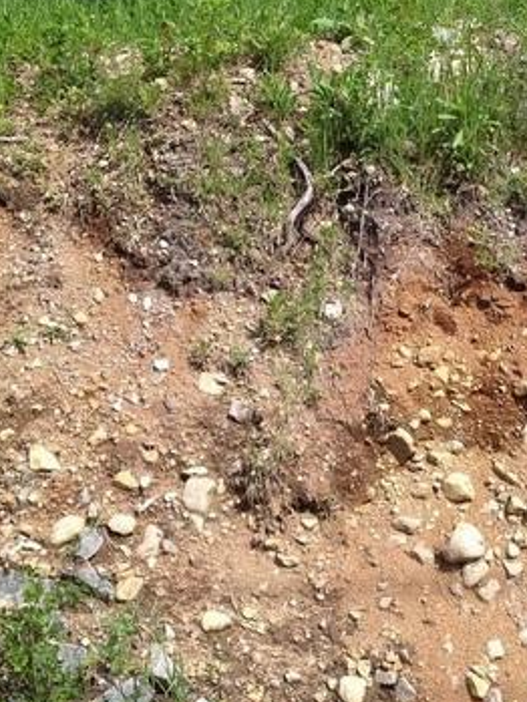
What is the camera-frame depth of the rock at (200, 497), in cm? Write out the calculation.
Opposite edges: (198, 475), (198, 515)
Physical span across the line of sight: about 14.8 cm
Span in the image = 515 - 475 = 40 px
Focal length: about 1210 px
Distance from the camera = focal length * physical span / span in the image = 1210 * 14.8 / 40 = 447.7 cm
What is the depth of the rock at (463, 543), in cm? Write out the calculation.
Opposite edges: (441, 547), (486, 547)
Physical span across the line of sight: about 16.8 cm
Span in the image = 486 - 441 = 45 px
Distance from the camera = focal length * physical span / span in the image = 1210 * 16.8 / 45 = 451.7 cm
